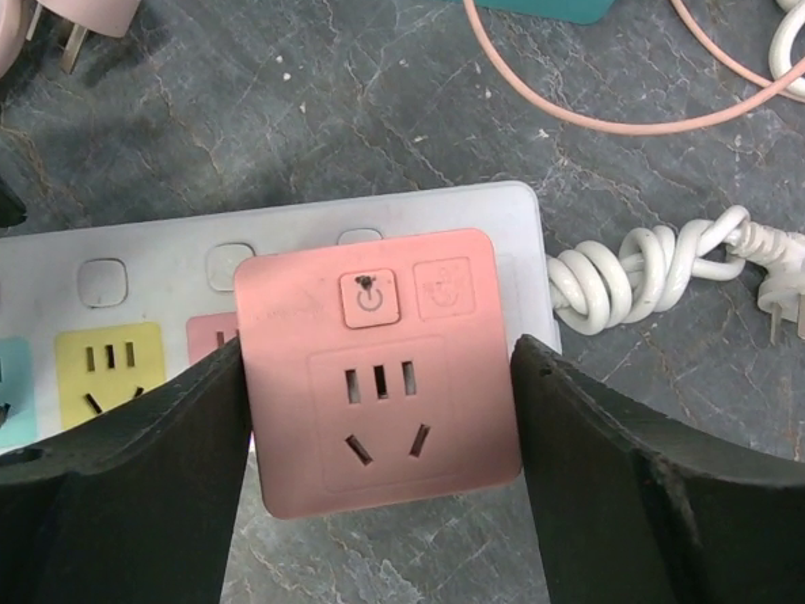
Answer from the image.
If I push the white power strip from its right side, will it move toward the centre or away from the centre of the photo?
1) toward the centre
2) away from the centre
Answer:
2)
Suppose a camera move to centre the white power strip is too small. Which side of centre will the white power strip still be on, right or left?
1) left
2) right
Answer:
1)
